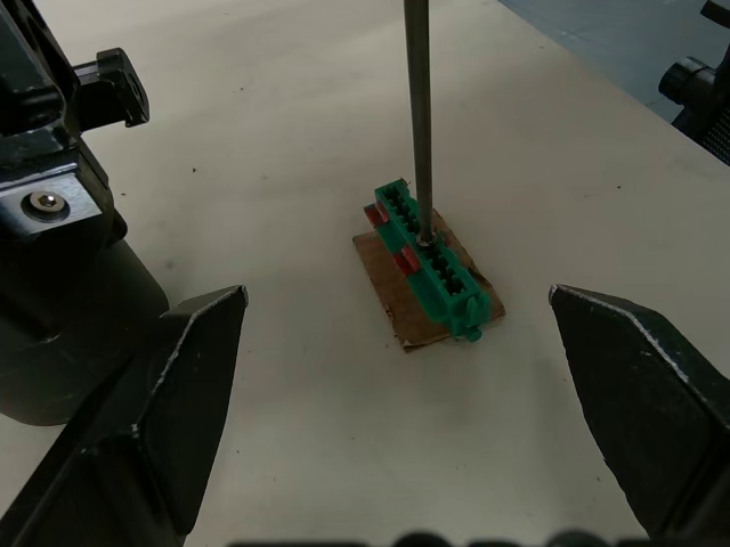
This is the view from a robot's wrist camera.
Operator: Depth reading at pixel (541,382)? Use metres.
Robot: 0.104
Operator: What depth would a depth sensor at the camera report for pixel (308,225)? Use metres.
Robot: 0.146
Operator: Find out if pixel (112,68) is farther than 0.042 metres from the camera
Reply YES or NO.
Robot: YES
